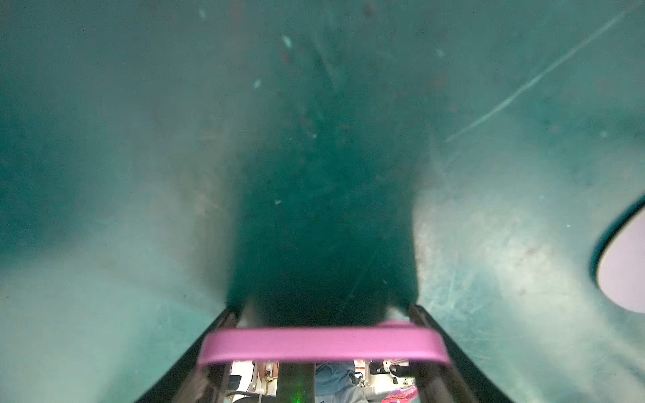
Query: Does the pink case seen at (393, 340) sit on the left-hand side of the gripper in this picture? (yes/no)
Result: no
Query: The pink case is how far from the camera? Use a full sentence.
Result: From the viewpoint of this photo, the pink case is 6.3 centimetres away.
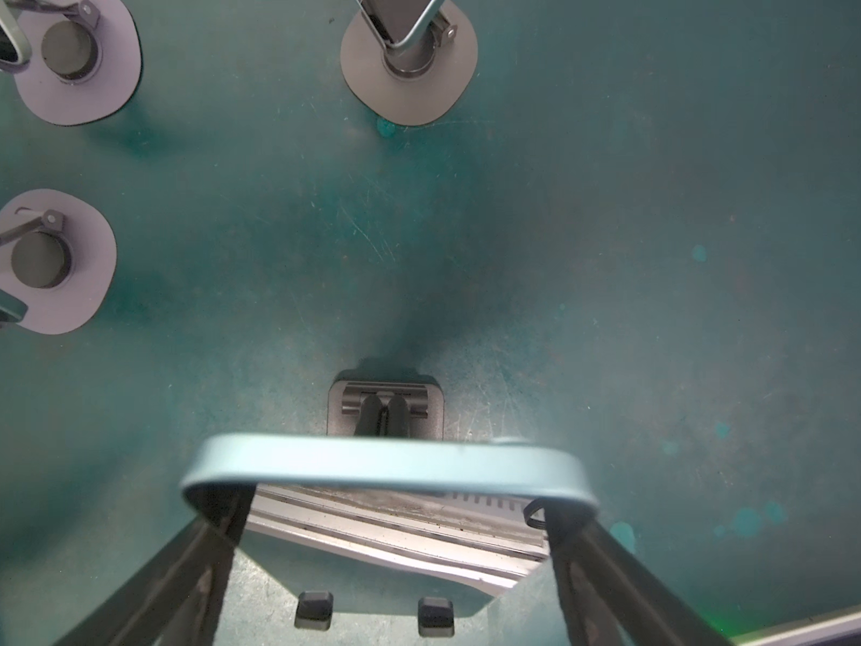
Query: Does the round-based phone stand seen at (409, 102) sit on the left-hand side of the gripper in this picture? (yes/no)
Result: no
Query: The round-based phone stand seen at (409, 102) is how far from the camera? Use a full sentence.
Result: From the viewpoint of this photo, the round-based phone stand seen at (409, 102) is 23.3 centimetres away.
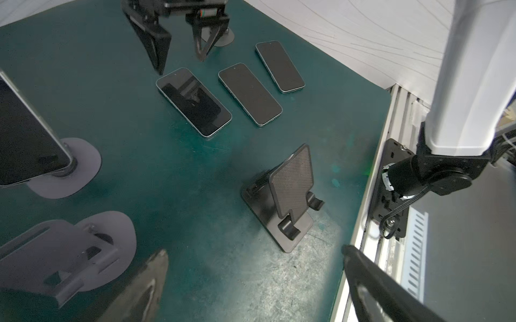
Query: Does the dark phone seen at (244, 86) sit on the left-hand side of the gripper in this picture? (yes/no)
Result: yes
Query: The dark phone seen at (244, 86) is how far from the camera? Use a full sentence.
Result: From the viewpoint of this photo, the dark phone seen at (244, 86) is 38.1 centimetres away.
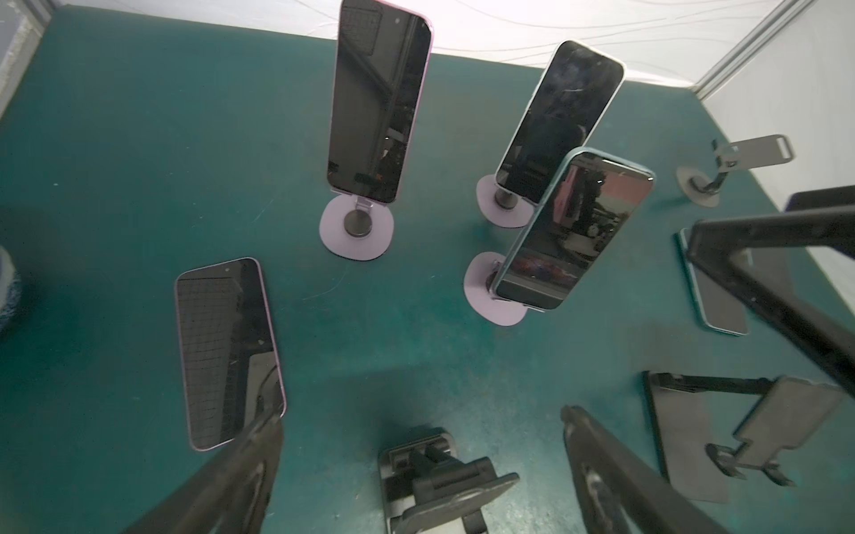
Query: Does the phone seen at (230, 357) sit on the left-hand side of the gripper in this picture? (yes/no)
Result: yes
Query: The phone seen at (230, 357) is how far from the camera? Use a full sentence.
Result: From the viewpoint of this photo, the phone seen at (230, 357) is 26.0 centimetres away.
